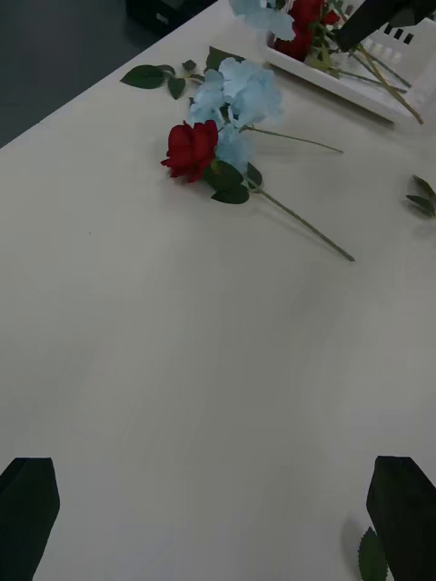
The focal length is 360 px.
> Give me the width of the red flower @ (190, 151), please. Report lengths in cm. No need to be exact.
Close to 6 cm.
> Between the red flower @ (190, 151) and the blue flower @ (241, 91), how far is it (cm)? No need to be exact.
~12 cm
> Along the viewing direction, how far away is the red flower @ (190, 151) (cm)? No need to be exact.
47 cm, roughly.
